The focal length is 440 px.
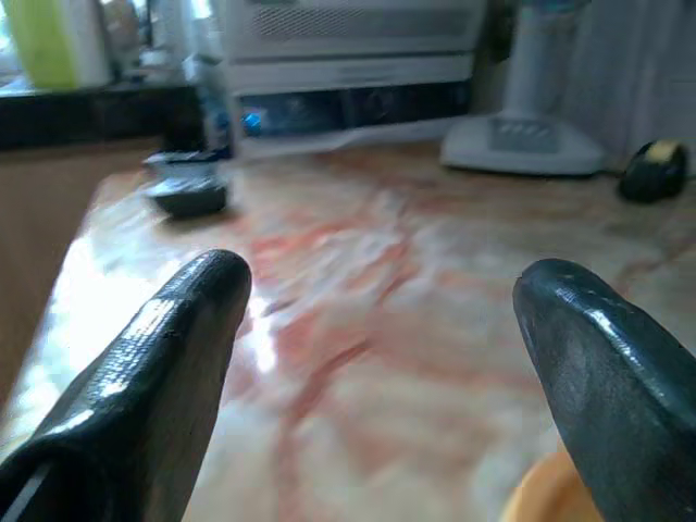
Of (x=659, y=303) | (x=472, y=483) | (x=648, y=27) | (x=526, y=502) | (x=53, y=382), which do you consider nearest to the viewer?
(x=526, y=502)

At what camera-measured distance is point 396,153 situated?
0.776 m

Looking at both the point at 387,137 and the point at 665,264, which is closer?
the point at 665,264

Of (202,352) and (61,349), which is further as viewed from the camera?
(61,349)

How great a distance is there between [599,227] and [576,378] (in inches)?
18.42

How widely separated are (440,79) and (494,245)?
62.7 cm

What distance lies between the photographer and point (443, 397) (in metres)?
0.260

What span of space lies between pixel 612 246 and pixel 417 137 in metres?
0.524

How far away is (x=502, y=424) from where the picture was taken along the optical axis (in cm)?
24.1

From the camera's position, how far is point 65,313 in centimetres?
34.5

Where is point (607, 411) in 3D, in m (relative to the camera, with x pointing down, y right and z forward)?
(0.024, 0.039, 0.068)

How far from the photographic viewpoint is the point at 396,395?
26.2 centimetres

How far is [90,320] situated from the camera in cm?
33.7

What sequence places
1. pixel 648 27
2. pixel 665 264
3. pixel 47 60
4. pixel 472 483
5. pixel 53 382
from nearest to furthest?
pixel 472 483, pixel 53 382, pixel 665 264, pixel 648 27, pixel 47 60

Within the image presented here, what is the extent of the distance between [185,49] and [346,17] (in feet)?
1.235

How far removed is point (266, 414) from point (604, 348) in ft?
0.699

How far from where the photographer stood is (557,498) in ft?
0.481

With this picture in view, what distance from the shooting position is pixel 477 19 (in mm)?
925

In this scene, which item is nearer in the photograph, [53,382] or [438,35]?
[53,382]

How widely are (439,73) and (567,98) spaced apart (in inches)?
10.27

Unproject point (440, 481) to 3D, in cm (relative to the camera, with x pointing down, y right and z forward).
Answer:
(10.7, 4.3, 21.1)

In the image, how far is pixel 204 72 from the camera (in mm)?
950

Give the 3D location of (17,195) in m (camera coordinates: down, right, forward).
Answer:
(-0.120, -0.635, 0.838)
